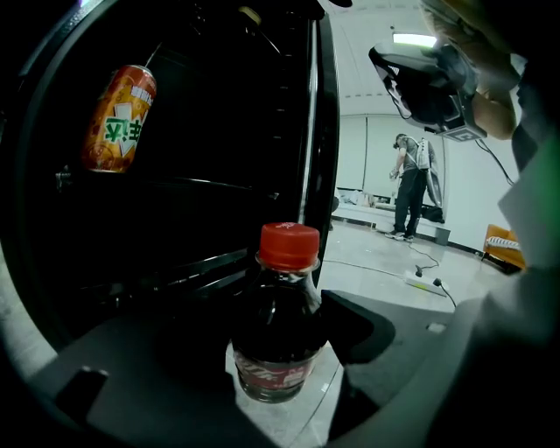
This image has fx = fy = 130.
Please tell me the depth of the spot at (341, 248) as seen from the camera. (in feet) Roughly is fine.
3 ft.

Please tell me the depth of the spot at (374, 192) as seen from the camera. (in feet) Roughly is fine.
8 ft.

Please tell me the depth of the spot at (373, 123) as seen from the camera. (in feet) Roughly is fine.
7 ft.

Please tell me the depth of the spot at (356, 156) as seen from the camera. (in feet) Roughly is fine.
8 ft.

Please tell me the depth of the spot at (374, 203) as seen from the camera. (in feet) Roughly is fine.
8 ft.

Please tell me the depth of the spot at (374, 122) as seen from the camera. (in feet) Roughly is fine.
7 ft.

